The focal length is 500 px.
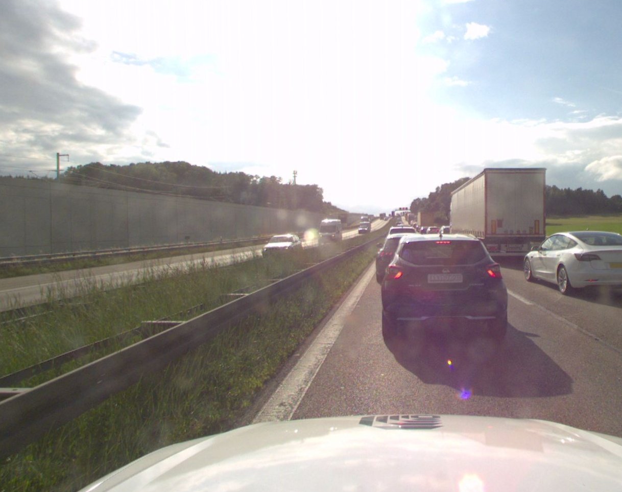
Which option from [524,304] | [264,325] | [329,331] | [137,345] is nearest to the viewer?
[137,345]

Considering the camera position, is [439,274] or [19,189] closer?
[439,274]

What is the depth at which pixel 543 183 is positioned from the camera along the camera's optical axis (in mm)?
19455

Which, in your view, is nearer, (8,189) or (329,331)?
(329,331)

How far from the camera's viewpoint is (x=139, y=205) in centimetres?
5060

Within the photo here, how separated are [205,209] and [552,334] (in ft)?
204

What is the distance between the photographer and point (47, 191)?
3857cm

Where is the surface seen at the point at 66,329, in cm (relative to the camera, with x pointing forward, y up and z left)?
(455, -67, 197)

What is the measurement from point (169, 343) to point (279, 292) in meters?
3.75

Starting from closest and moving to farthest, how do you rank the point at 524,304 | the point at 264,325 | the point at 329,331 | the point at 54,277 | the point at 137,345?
1. the point at 137,345
2. the point at 264,325
3. the point at 54,277
4. the point at 329,331
5. the point at 524,304

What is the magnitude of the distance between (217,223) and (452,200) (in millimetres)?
43511

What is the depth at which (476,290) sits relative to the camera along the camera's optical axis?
6.31 metres

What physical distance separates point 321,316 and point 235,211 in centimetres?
6987

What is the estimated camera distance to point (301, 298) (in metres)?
8.39

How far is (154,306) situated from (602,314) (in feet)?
23.4

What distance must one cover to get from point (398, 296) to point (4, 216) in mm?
34629

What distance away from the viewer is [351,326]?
7.82 metres

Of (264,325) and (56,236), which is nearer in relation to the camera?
(264,325)

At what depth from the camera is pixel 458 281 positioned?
642cm

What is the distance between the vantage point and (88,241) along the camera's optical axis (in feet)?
141

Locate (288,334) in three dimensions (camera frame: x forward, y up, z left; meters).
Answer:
(6.99, -1.20, 0.24)

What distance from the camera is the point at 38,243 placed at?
3768cm

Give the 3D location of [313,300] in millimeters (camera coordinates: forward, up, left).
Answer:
(8970, -948, -131)
